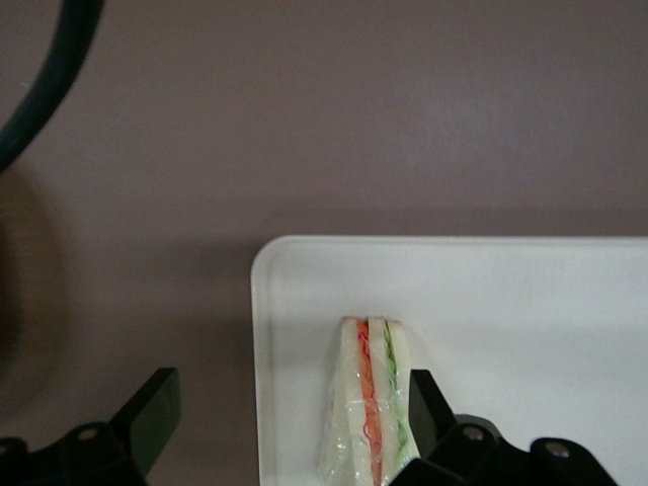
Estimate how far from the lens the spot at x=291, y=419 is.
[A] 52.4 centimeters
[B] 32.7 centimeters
[B]
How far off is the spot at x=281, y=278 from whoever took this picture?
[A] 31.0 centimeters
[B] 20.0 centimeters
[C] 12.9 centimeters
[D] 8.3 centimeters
[A]
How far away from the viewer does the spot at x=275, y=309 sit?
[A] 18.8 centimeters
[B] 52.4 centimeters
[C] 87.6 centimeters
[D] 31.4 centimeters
[D]
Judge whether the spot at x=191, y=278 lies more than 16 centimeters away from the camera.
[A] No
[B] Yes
[B]
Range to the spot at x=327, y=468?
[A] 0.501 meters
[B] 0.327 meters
[B]
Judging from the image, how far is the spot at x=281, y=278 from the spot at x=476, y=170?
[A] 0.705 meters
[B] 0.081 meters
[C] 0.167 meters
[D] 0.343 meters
[C]
